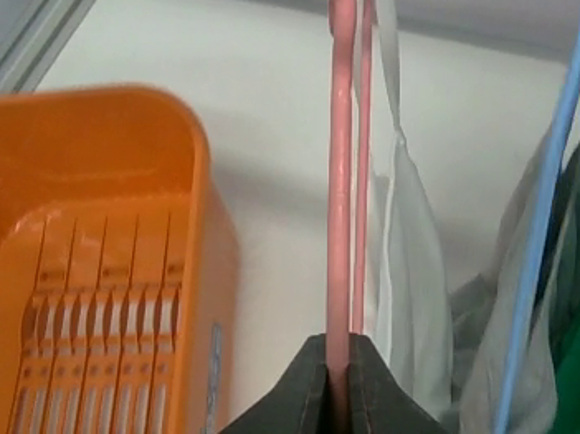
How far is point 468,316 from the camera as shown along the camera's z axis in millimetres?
516

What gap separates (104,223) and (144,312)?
4.19 inches

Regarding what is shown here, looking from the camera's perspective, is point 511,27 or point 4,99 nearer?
point 4,99

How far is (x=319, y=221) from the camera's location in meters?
0.625

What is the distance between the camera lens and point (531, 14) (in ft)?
2.162

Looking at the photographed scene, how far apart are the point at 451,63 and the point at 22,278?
1.587 feet

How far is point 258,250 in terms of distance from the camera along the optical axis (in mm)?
622

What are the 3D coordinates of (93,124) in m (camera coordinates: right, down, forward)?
(-0.161, -0.075, 0.555)

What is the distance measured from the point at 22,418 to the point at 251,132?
35.0 cm

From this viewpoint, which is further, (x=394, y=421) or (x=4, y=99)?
(x=4, y=99)

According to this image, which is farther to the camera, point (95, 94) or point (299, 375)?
point (95, 94)

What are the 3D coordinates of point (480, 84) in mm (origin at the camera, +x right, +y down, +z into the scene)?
(198, -137, 669)

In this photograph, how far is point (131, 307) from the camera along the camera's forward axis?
1.944 feet

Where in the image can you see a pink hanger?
(341, 119)

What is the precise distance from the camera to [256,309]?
59.2 cm

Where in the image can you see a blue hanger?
(556, 152)

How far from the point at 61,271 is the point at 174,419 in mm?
290

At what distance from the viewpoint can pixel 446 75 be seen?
683mm

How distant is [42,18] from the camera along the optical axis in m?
0.782
